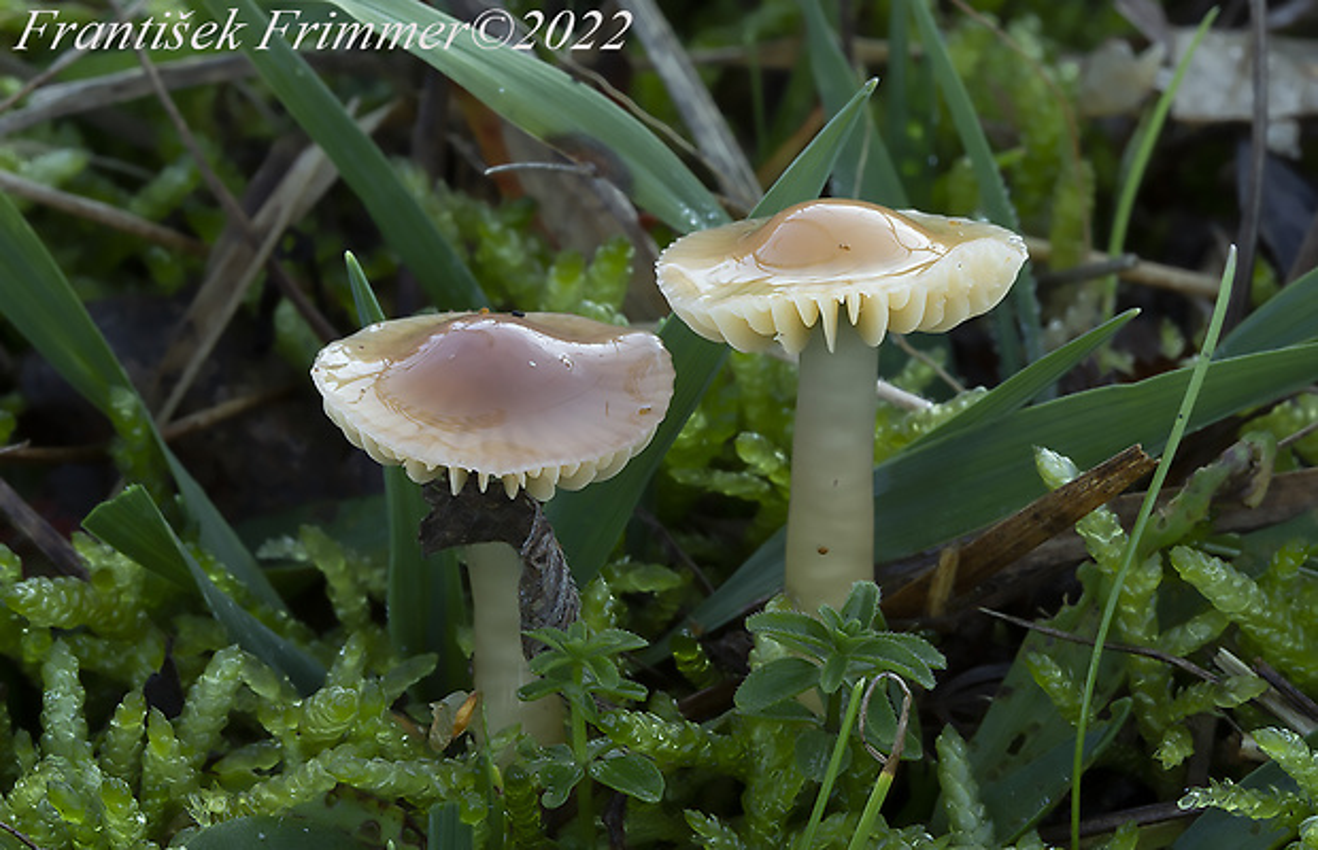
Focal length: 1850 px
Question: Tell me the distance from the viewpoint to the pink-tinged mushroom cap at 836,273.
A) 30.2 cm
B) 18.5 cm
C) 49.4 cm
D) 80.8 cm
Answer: B)

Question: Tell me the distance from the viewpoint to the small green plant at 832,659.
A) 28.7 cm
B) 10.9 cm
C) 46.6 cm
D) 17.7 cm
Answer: D)

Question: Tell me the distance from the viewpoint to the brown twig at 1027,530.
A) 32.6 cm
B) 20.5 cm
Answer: B)

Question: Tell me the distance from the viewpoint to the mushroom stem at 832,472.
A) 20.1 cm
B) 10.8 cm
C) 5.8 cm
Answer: A)

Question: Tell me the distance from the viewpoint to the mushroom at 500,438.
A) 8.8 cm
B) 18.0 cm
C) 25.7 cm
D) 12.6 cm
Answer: B)

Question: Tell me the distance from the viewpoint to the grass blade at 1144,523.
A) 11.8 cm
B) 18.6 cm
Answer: B)

